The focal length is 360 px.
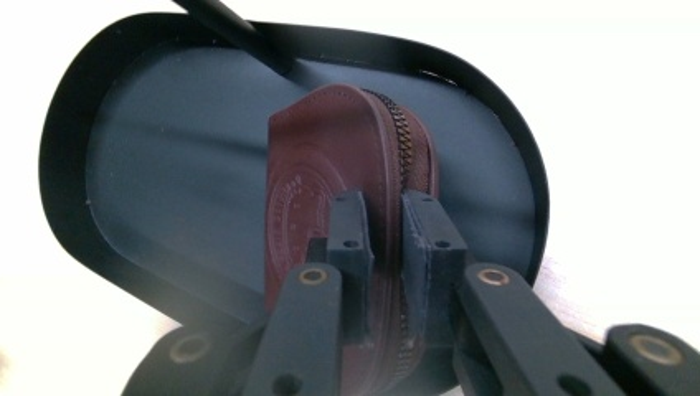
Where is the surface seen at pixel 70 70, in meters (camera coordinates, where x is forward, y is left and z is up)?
(0.226, 0.177, 0.082)

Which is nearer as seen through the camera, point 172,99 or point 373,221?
point 373,221

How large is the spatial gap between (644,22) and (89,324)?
0.341 metres

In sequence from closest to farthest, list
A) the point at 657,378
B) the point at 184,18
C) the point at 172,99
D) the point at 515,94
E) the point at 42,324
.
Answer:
the point at 657,378
the point at 515,94
the point at 184,18
the point at 172,99
the point at 42,324

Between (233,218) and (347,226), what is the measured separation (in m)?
0.133

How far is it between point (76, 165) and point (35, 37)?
146 mm

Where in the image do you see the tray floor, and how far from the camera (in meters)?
(149, 165), 0.232 meters

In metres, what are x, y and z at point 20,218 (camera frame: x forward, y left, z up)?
(0.278, 0.257, -0.015)

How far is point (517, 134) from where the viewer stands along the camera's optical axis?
0.481ft

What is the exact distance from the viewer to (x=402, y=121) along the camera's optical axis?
11.9 centimetres

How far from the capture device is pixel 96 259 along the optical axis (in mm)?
219

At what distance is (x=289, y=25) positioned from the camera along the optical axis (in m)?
0.167

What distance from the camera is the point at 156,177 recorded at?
22.9 cm

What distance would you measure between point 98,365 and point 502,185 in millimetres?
265

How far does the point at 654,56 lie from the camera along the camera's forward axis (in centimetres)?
13.8

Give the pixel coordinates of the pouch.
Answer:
(331, 155)

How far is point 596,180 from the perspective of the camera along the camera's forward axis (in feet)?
0.461

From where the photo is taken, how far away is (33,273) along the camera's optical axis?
0.868 feet

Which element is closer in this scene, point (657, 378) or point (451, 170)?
point (657, 378)
